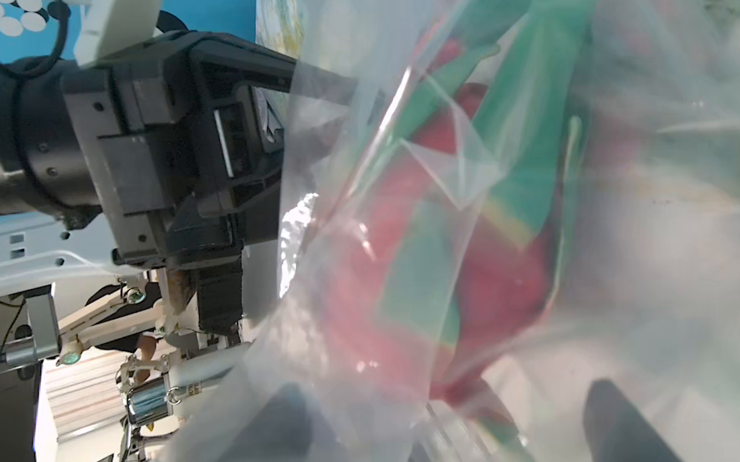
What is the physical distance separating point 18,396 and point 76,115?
0.975 m

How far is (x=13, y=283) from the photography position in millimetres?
376

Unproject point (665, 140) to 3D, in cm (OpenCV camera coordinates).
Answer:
(9.5, -2.7, 12.3)

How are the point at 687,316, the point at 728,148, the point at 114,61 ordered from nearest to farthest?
the point at 728,148
the point at 687,316
the point at 114,61

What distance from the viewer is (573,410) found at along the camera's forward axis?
17.3 centimetres

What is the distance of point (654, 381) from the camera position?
0.143 metres

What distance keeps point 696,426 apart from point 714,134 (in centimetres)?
8.8

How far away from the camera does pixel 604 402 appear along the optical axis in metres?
0.090

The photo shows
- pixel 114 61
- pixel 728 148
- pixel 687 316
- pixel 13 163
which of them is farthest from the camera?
pixel 13 163

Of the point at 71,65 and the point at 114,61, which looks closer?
the point at 114,61

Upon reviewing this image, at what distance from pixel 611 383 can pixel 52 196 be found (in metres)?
0.227

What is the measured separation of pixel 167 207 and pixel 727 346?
0.194 m

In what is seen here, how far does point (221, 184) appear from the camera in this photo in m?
0.192

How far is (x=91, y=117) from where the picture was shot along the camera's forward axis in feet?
0.506

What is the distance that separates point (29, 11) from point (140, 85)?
1.566 feet

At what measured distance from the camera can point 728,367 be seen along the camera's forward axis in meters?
0.122

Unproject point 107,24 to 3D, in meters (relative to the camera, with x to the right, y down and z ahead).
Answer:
(-0.093, -0.070, 0.161)

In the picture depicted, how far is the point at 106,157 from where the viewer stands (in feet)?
0.530

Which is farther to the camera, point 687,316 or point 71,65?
point 71,65

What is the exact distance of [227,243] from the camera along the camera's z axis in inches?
8.28

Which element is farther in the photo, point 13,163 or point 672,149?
point 13,163

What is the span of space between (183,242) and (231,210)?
2.2 centimetres

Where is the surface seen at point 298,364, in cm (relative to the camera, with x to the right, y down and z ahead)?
(-1.6, 2.9, 11.1)
